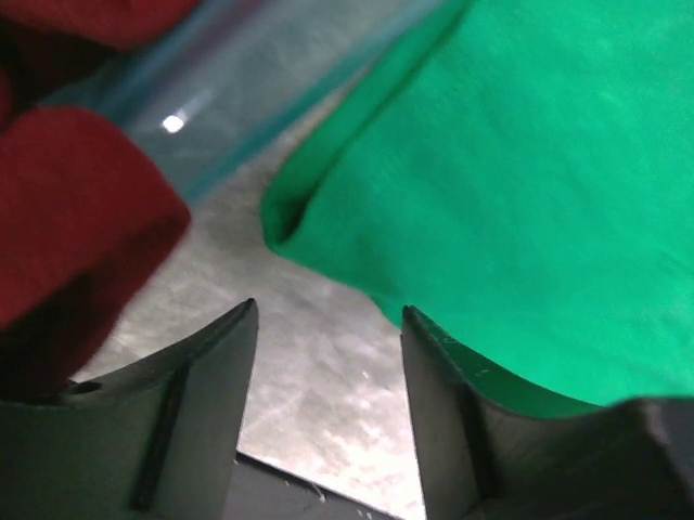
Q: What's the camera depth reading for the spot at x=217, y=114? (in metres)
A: 0.132 m
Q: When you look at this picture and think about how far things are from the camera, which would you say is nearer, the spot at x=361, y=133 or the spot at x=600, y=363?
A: the spot at x=361, y=133
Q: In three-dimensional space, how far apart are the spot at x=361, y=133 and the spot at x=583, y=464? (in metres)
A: 0.124 m
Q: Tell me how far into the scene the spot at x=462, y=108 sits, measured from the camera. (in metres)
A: 0.150 m
